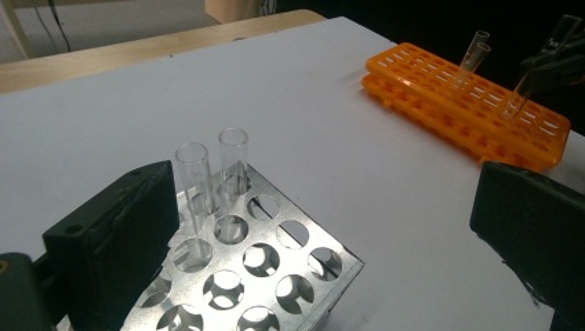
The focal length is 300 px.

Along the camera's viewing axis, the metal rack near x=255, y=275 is 0.152 m out.
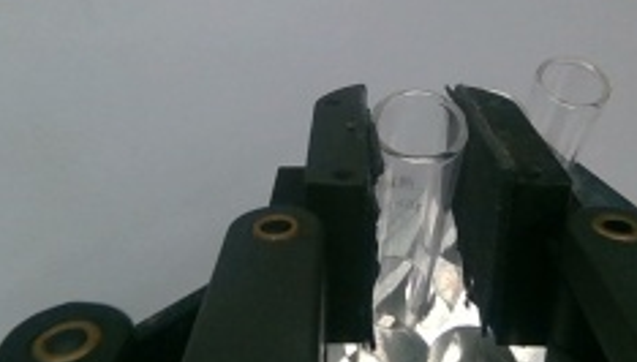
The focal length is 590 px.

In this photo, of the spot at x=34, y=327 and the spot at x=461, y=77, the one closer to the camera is the spot at x=34, y=327.
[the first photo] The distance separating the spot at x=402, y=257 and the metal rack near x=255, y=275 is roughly 0.150 m.
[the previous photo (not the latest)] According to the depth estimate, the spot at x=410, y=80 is 0.374 m from the camera.
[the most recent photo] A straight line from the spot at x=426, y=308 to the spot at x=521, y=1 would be 0.253 m long.
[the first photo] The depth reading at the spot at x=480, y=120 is 0.339 m.
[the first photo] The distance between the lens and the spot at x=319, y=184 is 0.293 m.
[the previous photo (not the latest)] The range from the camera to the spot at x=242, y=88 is 0.385 m.
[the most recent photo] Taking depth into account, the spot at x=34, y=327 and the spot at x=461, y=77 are 0.240 m apart.
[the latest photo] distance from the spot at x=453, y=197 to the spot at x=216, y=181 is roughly 0.151 m
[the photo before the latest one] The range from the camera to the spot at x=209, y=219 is 0.162 m.
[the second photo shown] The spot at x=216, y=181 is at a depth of 0.237 m.
